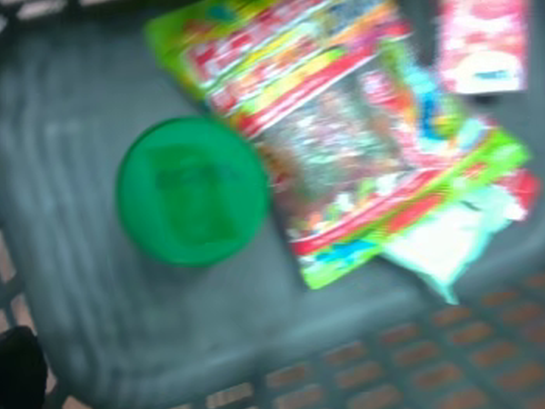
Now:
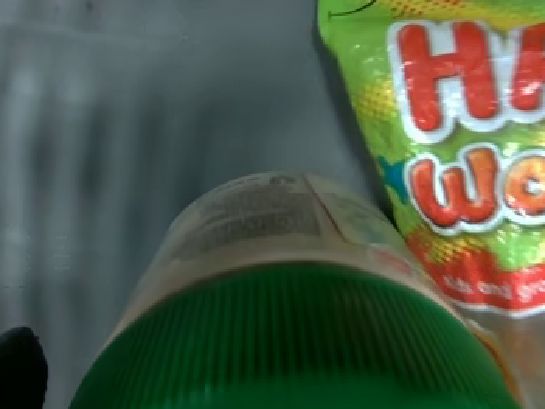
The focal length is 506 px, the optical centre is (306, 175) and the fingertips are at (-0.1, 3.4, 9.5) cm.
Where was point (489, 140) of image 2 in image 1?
[228, 74]
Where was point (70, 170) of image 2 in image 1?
[81, 158]
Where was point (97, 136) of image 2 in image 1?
[87, 140]
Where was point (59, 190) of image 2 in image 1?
[79, 168]
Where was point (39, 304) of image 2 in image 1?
[88, 226]
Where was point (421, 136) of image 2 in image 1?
[206, 84]
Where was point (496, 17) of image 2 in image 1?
[219, 34]
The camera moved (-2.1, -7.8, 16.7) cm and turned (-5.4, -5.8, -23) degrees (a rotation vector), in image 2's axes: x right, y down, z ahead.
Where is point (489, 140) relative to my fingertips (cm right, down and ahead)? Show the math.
Match in image 1: (228, 74)
Lens distortion: small
Without the rotation = (228, 74) rotated by (5.4, 5.8, 23) degrees = (333, 12)
Shift in x = 333 − 489 = -156 px
Pixels from centre = 333 − 306 = 27 px
Depth = (focal length × move right − pixels from centre × move ahead) / shift = (506 × (-2.1) − 27 × 16.7) / (-156) = (-1062.6 − 450.9) / (-156) = -1513.5 / (-156) = 9.7 cm
Right of the camera = (x − centre x) × depth / focal length = (489 − 306) × 9.7 / 506 = 3.5 cm
Down from the camera = (y − centre y) × depth / focal length = (140 − 175) × 9.7 / 506 = -0.7 cm
From the fingertips = (right, down, depth) − fingertips = (3.5, -0.7, 9.7) − (-0.1, 3.4, 9.5) = (3.6, -4.1, 0.2) cm
Would the fingertips close on that exact spot? no
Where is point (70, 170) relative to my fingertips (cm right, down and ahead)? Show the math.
Match in image 1: (81, 158)
Lens distortion: small
Without the rotation = (81, 158) rotated by (5.4, 5.8, 23) degrees = (169, 38)
Shift in y = 38 − 170 = -132 px
Pixels from centre = 38 − 175 = -137 px
Depth = (focal length × move down − pixels from centre × move ahead) / shift = (506 × (-7.8) − (-137) × 16.7) / (-132) = (-3946.8 − (-2287.9)) / (-132) = -1658.9 / (-132) = 12.6 cm
Right of the camera = (x − centre x) × depth / focal length = (70 − 306) × 12.6 / 506 = -5.9 cm
Down from the camera = (y − centre y) × depth / focal length = (170 − 175) × 12.6 / 506 = -0.1 cm
From the fingertips = (right, down, depth) − fingertips = (-5.9, -0.1, 12.6) − (-0.1, 3.4, 9.5) = (-5.8, -3.5, 3.1) cm
Would the fingertips close on that exact spot? no
